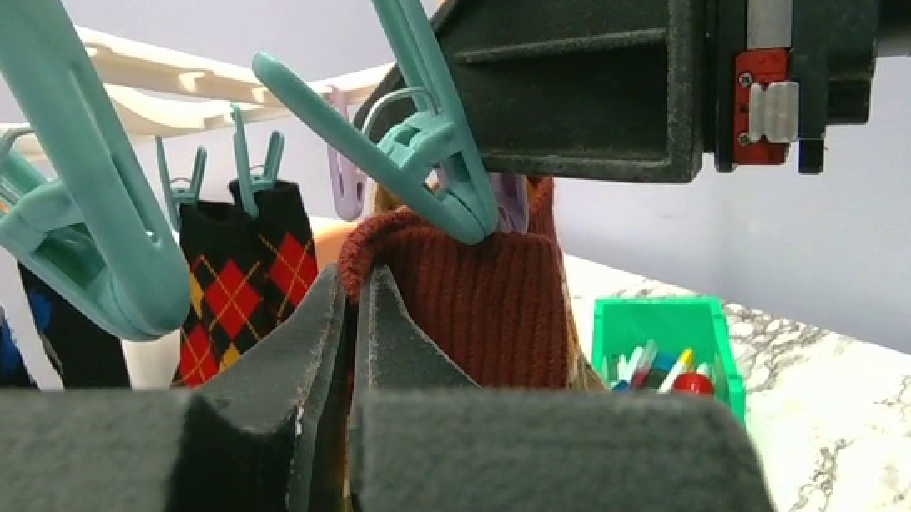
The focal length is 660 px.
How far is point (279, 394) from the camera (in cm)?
7.6
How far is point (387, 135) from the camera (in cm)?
14.0
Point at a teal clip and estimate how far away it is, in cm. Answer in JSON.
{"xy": [434, 139], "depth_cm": 13.4}
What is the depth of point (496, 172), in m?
0.14
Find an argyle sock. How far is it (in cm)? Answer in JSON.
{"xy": [281, 225], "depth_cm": 41.6}
